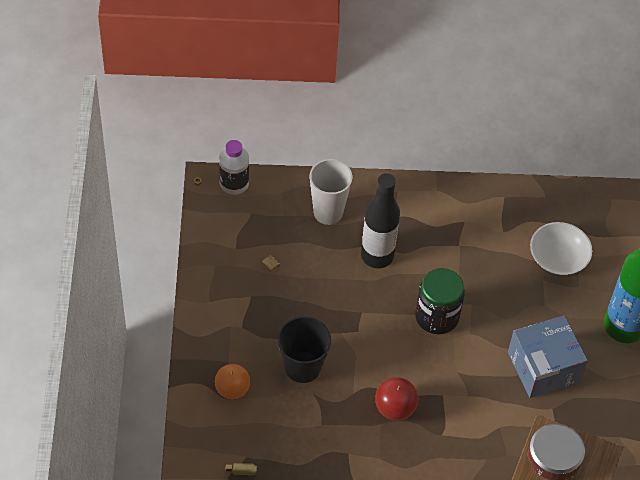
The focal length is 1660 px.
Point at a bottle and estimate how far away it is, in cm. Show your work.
Location: (381, 225)
Edges: (365, 218), (398, 222)
Span in pixels = √((398 - 365)² + (222 - 218)²) = 33 px
True span ≈ 5.7 cm
Distance from the camera = focal length × true span / span in pixels = 1660 × 5.7 / 33 = 286.7 cm
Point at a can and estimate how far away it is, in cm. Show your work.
Location: (556, 452)
Edges: (528, 452), (584, 452)
Span in pixels = 584 - 528 = 56 px
True span ≈ 8.6 cm
Distance from the camera = focal length × true span / span in pixels = 1660 × 8.6 / 56 = 254.9 cm
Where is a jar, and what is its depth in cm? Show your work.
Location: (440, 301)
Edges: (434, 333), (445, 268)
Span in pixels = √((445 - 434)² + (333 - 268)²) = 66 px
True span ≈ 12.0 cm
Distance from the camera = focal length × true span / span in pixels = 1660 × 12.0 / 66 = 301.8 cm
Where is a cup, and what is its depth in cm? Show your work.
Location: (303, 348)
Edges: (304, 316), (304, 382)
Span in pixels = 382 - 316 = 66 px
True span ≈ 11.4 cm
Distance from the camera = focal length × true span / span in pixels = 1660 × 11.4 / 66 = 286.7 cm
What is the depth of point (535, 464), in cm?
256.4
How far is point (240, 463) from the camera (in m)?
2.74
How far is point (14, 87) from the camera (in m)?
4.02
